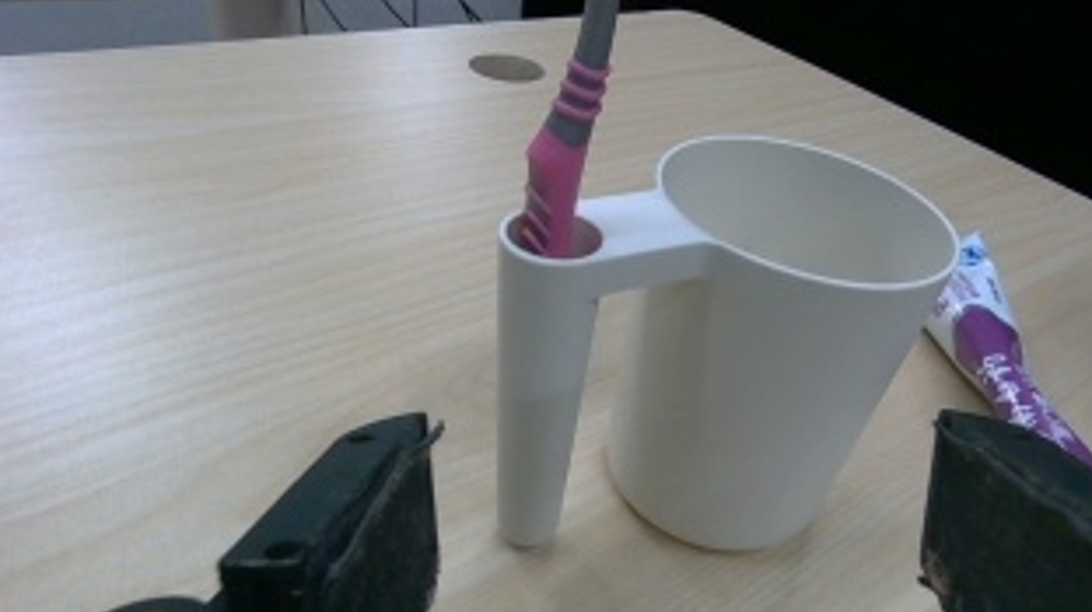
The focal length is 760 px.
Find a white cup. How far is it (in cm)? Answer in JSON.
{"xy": [775, 344], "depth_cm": 16.9}
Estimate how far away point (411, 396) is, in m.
0.25
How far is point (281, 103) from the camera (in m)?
0.40
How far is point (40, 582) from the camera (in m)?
0.18
